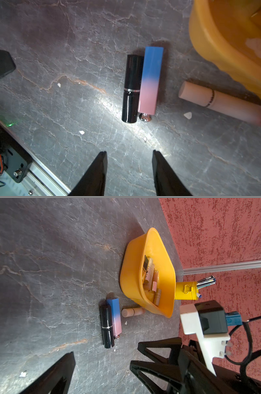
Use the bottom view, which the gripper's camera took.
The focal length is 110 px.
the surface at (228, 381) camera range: 0.148 m
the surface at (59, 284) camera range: 0.149 m
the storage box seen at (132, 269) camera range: 0.220 m
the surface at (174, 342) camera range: 0.198 m
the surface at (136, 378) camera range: 0.318 m
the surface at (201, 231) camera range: 0.577 m
